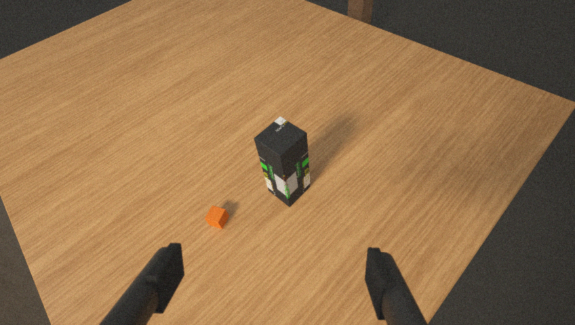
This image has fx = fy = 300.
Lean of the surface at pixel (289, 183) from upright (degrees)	0
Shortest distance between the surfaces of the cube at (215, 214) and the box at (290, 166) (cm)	7.1
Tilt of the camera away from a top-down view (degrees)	37
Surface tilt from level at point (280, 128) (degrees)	0
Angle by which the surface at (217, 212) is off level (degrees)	0
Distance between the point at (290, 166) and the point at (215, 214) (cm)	13.7
